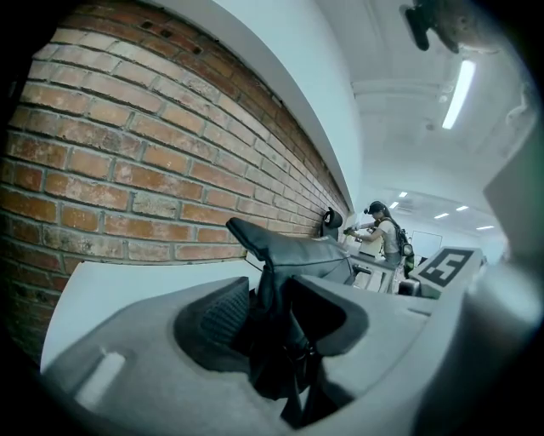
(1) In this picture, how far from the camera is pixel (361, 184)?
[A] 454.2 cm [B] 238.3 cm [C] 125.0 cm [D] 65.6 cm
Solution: [B] 238.3 cm
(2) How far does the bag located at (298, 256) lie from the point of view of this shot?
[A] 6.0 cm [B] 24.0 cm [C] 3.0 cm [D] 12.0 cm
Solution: [D] 12.0 cm
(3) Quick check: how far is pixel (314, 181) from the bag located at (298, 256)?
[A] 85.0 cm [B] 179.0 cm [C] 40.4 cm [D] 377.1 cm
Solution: [A] 85.0 cm
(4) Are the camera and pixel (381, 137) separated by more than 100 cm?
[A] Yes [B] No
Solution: [A] Yes
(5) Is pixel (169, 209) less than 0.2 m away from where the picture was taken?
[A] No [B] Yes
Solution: [A] No
